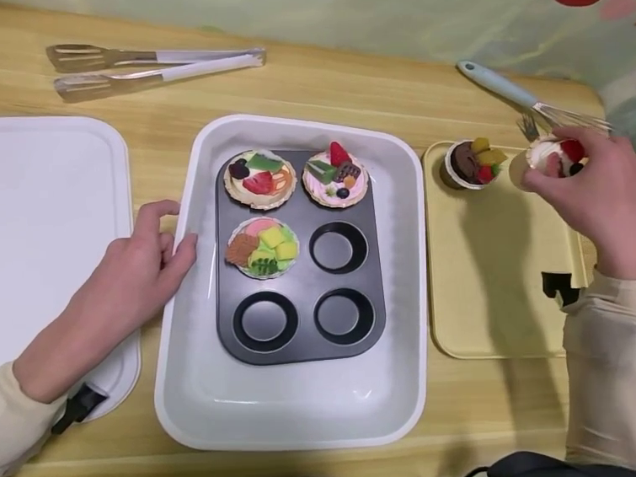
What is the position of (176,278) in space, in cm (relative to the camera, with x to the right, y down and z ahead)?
(-12.3, 3.8, 35.1)

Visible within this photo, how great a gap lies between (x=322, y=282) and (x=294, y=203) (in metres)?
0.102

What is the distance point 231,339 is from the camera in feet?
1.312

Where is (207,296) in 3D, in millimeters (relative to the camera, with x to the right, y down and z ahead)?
(-116, 68, 425)

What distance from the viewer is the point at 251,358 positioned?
40.5cm

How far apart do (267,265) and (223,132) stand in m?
0.171

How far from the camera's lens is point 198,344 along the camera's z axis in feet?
1.353

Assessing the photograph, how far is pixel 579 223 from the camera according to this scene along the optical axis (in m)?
0.319

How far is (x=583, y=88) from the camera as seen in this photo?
595mm

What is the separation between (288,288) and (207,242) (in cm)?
10.5

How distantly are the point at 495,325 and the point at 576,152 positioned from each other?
24.2 centimetres

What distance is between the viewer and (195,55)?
1.551 ft

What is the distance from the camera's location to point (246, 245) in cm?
39.4

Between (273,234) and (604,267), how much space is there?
0.290 metres

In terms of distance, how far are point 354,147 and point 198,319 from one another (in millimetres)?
275

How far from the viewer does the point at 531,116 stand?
55.3 centimetres

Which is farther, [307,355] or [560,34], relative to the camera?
[560,34]

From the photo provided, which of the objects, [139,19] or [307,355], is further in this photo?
[139,19]

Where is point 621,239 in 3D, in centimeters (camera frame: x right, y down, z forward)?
(23.5, 0.1, 30.0)

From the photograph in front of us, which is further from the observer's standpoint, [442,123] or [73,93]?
[442,123]

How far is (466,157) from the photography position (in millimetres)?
463
